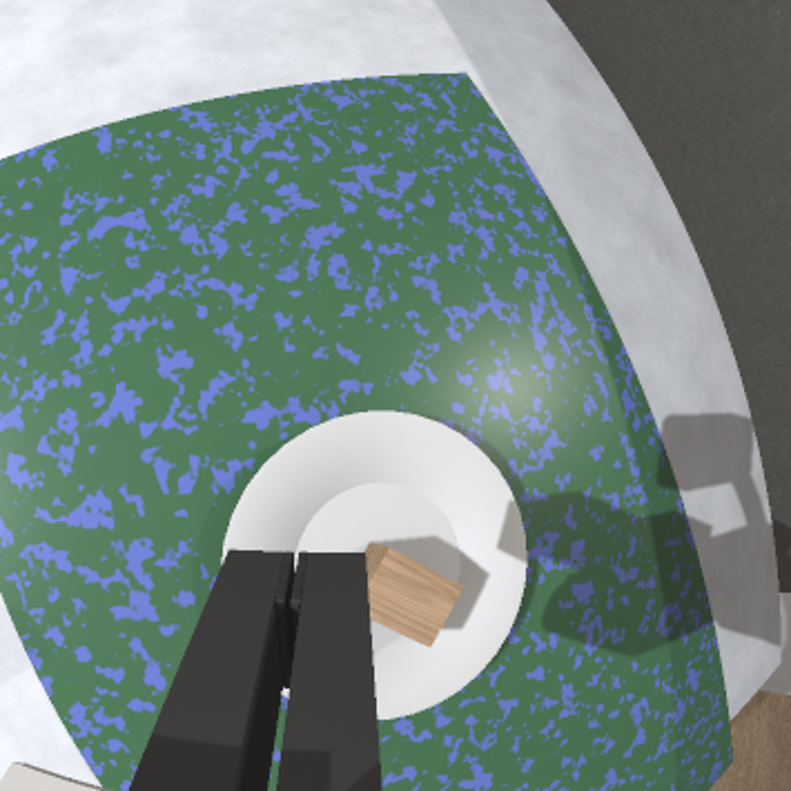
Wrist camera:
**Question:** Could you tell me how far to the left or right the point at column 132, row 110 is from the fingers? Roughly is fine.
**Answer:** Left by 12 cm.

**Question:** Please state the horizontal and vertical adjustment that aligns the gripper's axis with the point at column 440, row 375. Roughly is fine.
**Answer:** Right by 6 cm; up by 2 cm.

**Question:** Is the closest approach of the TCP's axis to the plate at column 411, row 511 within 3 cm? (yes/no)
**Answer:** No.

**Question:** Should the hand be moved left or right to match up with the block?
**Answer:** Right.

**Question:** What planar nudge makes the fingers point straight at the point at column 281, row 181? Roughly is fine.
**Answer:** Left by 3 cm; up by 12 cm.

